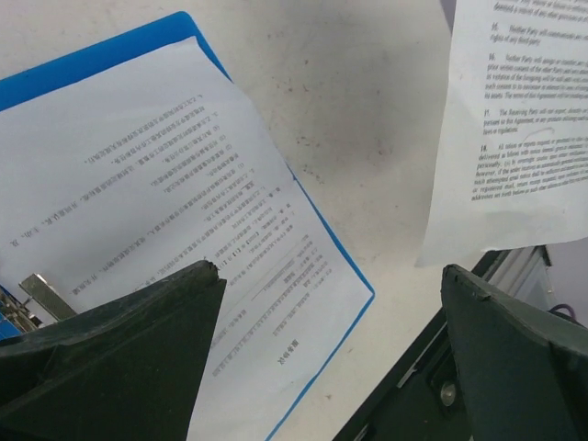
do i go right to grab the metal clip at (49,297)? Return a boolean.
False

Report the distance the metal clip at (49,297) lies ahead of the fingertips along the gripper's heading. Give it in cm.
Looks like 4 cm.

